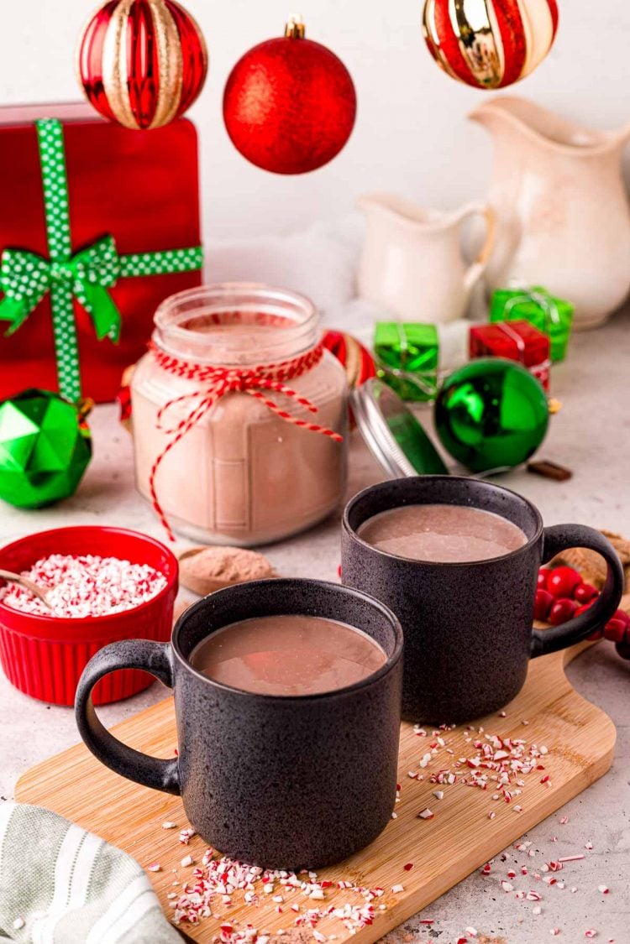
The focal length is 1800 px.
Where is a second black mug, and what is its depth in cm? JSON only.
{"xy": [268, 738], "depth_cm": 66.5}
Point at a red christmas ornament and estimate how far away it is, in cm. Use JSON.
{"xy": [289, 103], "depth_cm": 79.9}
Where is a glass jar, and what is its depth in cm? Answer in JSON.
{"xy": [239, 427], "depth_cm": 90.9}
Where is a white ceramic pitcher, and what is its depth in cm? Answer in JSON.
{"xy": [419, 258], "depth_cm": 119.0}
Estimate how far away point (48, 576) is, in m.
0.844
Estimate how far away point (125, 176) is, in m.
1.054
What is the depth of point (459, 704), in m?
0.766
